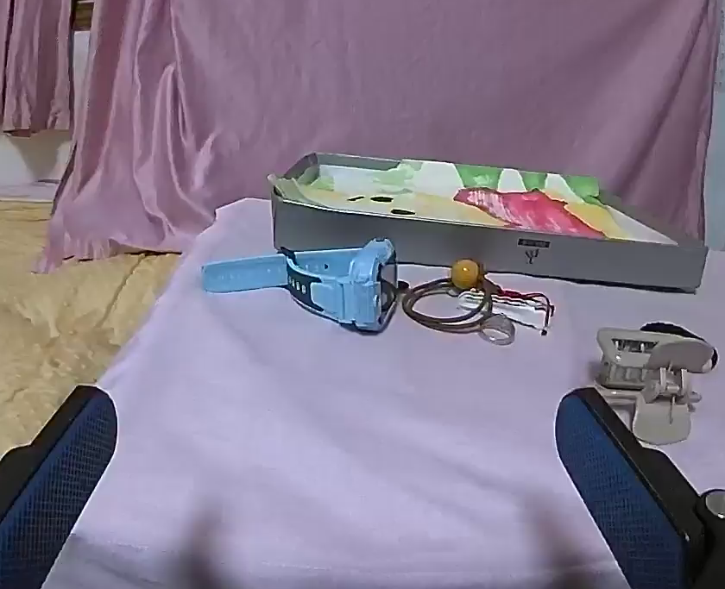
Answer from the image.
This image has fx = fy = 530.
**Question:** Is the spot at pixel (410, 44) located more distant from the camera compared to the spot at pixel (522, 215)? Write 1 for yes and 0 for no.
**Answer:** 1

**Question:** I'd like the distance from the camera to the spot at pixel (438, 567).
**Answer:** 14.7 cm.

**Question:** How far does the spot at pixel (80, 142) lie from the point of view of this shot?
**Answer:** 102.6 cm.

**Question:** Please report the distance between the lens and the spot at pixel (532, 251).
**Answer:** 35.8 cm.

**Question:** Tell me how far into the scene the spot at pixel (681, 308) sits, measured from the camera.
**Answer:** 35.1 cm.

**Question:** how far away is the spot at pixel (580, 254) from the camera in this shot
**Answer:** 35.9 cm.

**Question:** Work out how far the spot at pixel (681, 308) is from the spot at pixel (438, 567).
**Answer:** 30.5 cm.

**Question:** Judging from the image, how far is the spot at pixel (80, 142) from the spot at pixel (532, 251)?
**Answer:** 104.4 cm.

